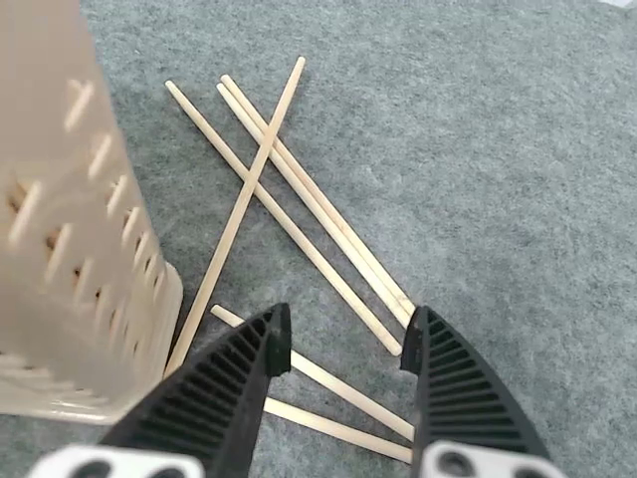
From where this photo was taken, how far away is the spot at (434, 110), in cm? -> 29.3 cm.
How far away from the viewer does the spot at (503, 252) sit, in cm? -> 24.8 cm.
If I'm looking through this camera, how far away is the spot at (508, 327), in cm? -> 22.8 cm.
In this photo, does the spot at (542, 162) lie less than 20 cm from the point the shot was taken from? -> No.
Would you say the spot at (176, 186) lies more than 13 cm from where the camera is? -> Yes.
